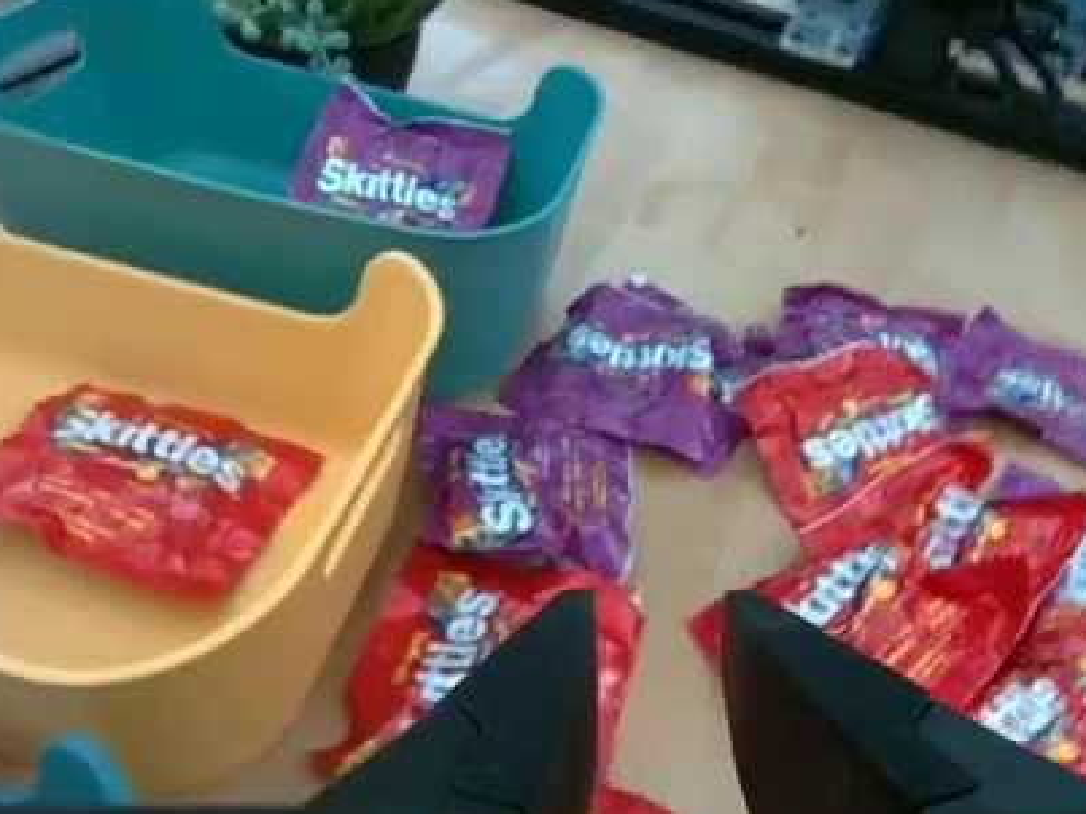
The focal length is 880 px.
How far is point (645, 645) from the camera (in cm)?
25.7
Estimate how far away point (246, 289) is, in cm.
26.8
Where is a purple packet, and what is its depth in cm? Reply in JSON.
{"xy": [397, 163], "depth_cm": 35.7}
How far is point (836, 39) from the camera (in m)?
0.577
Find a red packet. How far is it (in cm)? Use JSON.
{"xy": [128, 486], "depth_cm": 24.5}
